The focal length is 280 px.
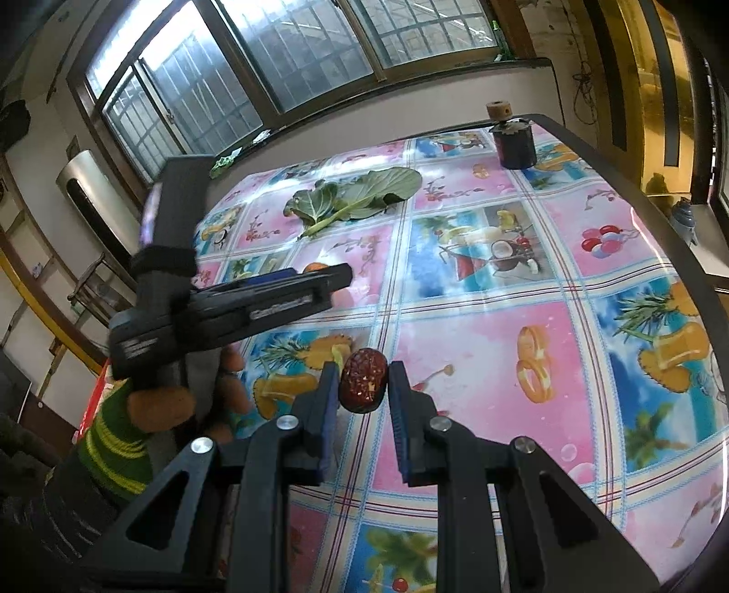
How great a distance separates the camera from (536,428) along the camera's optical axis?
11.9 cm

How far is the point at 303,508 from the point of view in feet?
0.455

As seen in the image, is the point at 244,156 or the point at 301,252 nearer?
the point at 301,252

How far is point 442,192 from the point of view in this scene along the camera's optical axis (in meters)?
0.325

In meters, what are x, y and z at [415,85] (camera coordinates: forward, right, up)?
(0.912, 0.228, 0.905)

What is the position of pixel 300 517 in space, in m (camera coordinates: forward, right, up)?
(0.134, -0.038, -0.136)

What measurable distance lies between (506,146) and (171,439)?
0.439m

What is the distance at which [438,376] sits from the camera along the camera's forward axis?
0.558 ft

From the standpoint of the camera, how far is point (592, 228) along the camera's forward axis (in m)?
0.182

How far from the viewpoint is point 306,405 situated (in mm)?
90

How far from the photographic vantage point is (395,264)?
0.865 ft

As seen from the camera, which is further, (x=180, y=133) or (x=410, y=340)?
(x=180, y=133)

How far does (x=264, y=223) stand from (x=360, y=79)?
1085 mm

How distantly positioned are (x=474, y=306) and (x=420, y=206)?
173mm

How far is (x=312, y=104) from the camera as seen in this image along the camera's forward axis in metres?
1.134

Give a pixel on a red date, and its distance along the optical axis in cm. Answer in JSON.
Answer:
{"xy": [363, 382], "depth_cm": 11.1}

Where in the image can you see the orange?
(315,267)

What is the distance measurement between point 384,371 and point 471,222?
20.9 cm
